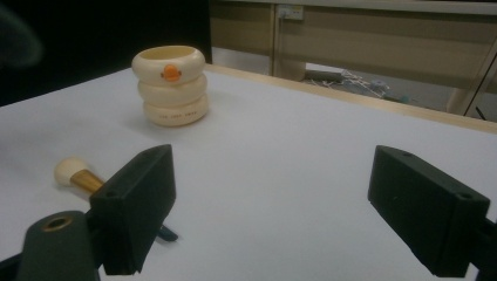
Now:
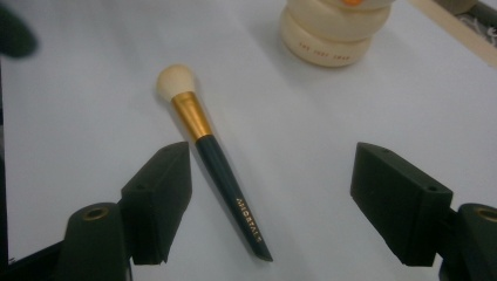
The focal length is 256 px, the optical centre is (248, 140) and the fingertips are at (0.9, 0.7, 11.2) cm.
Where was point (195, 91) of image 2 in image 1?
[88, 169]
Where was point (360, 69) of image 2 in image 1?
[211, 118]
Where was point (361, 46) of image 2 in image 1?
[202, 103]
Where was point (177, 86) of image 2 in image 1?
[72, 168]
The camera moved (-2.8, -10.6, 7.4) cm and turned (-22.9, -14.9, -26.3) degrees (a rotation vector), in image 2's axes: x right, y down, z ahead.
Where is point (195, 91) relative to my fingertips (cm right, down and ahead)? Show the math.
Same point in image 1: (88, 169)
Lens distortion: small
With the camera's turn undone = (88, 169) rotated by (22.9, 14.9, 26.3) degrees = (185, 12)
Disparity in y = 12 − 91 = -79 px
Pixels from centre = 12 − 140 = -128 px
Depth = (focal length × move down − pixels from centre × move ahead) ÷ disparity = (256 × (-10.6) − (-128) × 7.4) ÷ (-79) = (-2713.6 − (-947.2)) ÷ (-79) = -1766.4 ÷ (-79) = 22.4 cm
Right of the camera = (x − centre x) × depth ÷ focal length = (195 − 248) × 22.4 ÷ 256 = -4.6 cm
Down from the camera = (y − centre y) × depth ÷ focal length = (91 − 140) × 22.4 ÷ 256 = -4.3 cm
From the fingertips = (right, down, depth) − fingertips = (-4.6, -4.3, 22.4) − (0.9, 0.7, 11.2) = (-5.5, -5.0, 11.2) cm
Between the fingers? no
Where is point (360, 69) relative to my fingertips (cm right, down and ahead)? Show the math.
Same point in image 1: (211, 118)
Lens distortion: small
With the camera's turn undone = (211, 118) rotated by (22.9, 14.9, 26.3) degrees = (317, 8)
Disparity in y = 8 − 69 = -61 px
Pixels from centre = 8 − 140 = -132 px
Depth = (focal length × move down − pixels from centre × move ahead) ÷ disparity = (256 × (-10.6) − (-132) × 7.4) ÷ (-61) = (-2713.6 − (-976.8)) ÷ (-61) = -1736.8 ÷ (-61) = 28.5 cm
Right of the camera ≈ 12.6 cm
Down from the camera ≈ -7.9 cm
From the fingertips = (right, down, depth) − fingertips = (12.6, -7.9, 28.5) − (0.9, 0.7, 11.2) = (11.7, -8.6, 17.3) cm
Between the fingers? no
